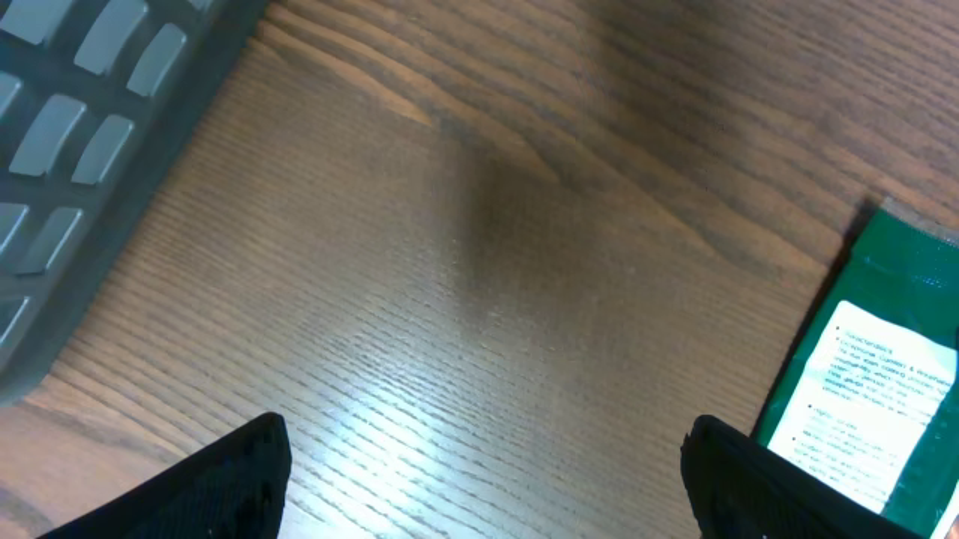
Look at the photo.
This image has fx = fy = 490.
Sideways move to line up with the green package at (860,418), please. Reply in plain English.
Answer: The lateral move that lines the hand up with the green package at (860,418) is 6.2 in right.
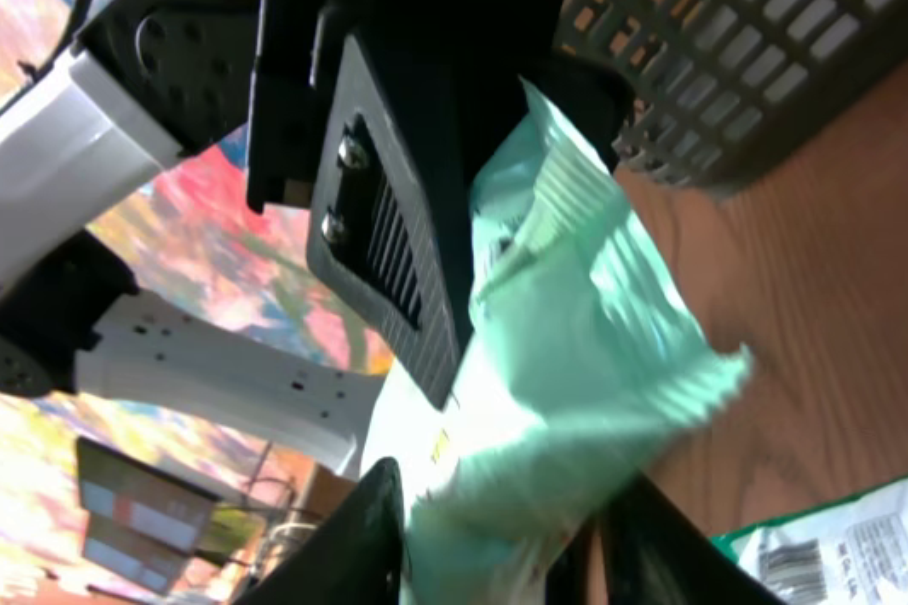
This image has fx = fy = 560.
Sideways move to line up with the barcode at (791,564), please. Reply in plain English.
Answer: The lateral move that lines the hand up with the barcode at (791,564) is 5.6 in right.
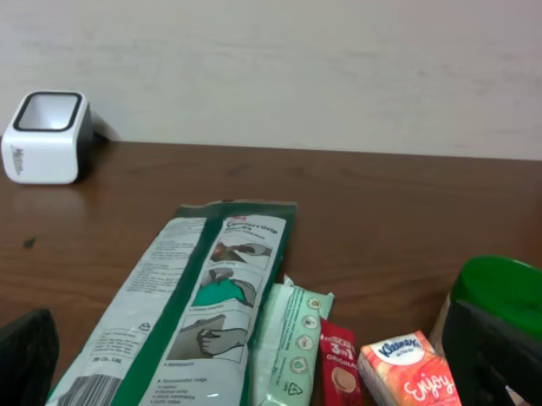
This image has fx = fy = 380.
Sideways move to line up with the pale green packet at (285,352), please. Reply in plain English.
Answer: The lateral move that lines the hand up with the pale green packet at (285,352) is 1.1 in right.
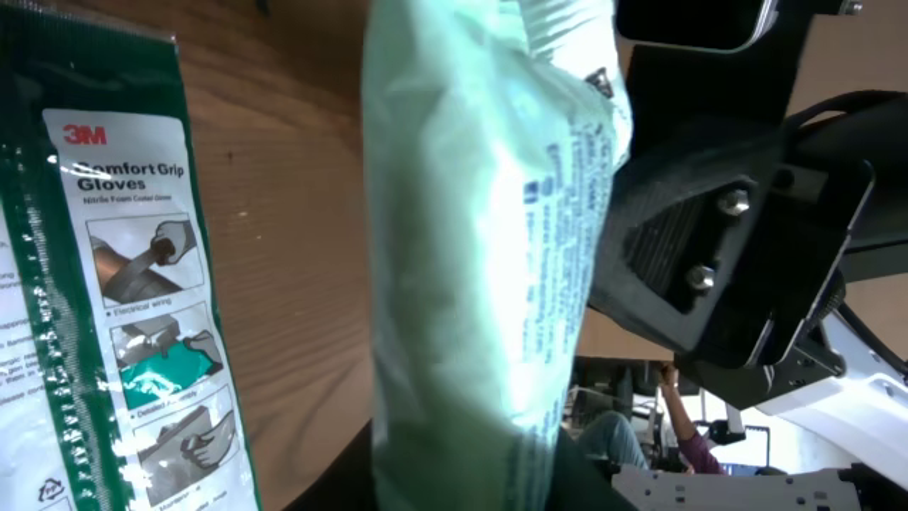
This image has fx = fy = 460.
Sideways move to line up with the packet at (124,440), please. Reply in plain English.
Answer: The lateral move that lines the hand up with the packet at (124,440) is 5.8 in left.
